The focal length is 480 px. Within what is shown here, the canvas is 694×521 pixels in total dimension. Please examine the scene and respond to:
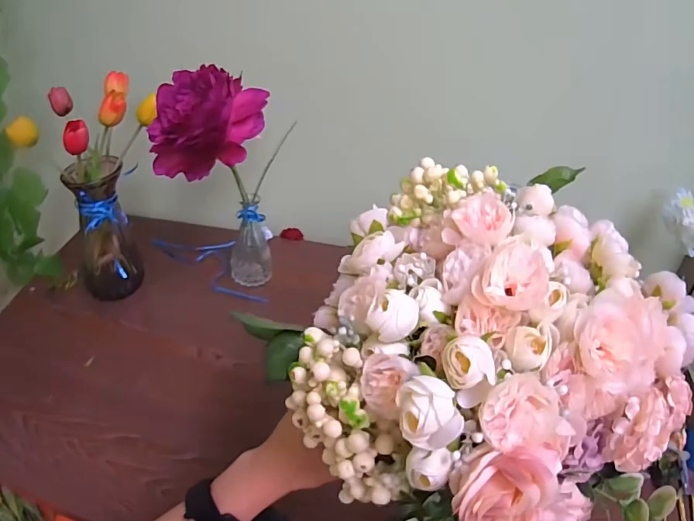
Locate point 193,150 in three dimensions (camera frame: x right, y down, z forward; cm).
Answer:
(-17.2, -12.4, 50.6)

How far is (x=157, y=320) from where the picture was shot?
0.693 metres

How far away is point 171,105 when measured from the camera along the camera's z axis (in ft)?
1.695

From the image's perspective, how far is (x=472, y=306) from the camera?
230mm

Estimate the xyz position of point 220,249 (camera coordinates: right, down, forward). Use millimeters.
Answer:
(-221, -20, 815)

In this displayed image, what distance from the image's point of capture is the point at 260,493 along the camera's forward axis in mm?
311

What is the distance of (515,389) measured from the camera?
0.641ft

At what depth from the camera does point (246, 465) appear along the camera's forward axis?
1.069 ft

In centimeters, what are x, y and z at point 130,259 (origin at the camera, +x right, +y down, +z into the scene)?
(-35.1, -0.5, 71.5)

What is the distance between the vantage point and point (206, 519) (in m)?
0.289

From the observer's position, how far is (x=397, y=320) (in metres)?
0.231

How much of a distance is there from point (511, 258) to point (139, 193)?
0.848 metres

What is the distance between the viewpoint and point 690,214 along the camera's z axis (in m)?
0.592
